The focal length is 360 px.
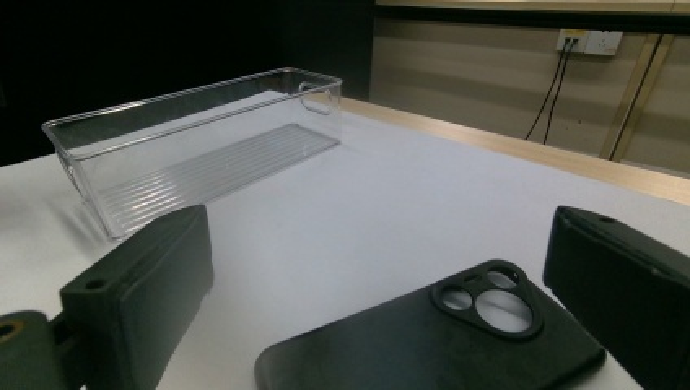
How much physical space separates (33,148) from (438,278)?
28.17 inches

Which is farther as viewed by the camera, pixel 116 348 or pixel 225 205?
pixel 225 205

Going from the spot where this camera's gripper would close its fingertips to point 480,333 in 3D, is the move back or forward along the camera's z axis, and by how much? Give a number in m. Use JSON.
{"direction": "forward", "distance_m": 0.068}

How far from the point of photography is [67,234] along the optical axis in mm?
279

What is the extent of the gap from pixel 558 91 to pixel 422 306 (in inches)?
54.75

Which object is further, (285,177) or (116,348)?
(285,177)

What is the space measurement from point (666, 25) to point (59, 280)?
3.832ft

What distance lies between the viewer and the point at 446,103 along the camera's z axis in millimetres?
1584

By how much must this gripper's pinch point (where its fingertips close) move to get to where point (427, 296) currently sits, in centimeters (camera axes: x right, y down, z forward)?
(3.9, 5.2, 9.0)

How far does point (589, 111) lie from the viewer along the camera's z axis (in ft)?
4.128

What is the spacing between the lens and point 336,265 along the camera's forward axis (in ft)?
0.800

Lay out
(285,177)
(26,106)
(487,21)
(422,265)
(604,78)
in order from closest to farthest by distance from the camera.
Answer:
(422,265) < (285,177) < (26,106) < (487,21) < (604,78)

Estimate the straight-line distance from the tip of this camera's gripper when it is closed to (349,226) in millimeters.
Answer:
169

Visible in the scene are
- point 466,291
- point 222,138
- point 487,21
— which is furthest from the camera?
point 487,21

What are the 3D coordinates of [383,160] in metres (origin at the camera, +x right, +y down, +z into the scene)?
(0.041, -0.036, 0.373)

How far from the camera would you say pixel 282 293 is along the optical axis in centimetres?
22.3

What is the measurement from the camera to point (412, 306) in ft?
0.647

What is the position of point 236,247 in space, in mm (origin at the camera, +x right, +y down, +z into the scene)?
(-80, 40, 261)

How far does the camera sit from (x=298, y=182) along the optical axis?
0.341 meters

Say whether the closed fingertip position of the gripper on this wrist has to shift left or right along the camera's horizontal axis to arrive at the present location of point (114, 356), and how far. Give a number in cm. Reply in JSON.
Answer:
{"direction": "left", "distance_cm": 4.7}

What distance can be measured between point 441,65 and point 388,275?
147.7cm

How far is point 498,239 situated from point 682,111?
1.319 m

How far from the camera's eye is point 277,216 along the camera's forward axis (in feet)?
0.964

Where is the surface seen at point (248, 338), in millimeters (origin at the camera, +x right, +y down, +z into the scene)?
(-53, 81, 196)

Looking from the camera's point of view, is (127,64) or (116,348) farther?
(127,64)

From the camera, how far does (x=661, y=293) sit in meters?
0.062

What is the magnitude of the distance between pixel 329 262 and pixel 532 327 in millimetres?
127
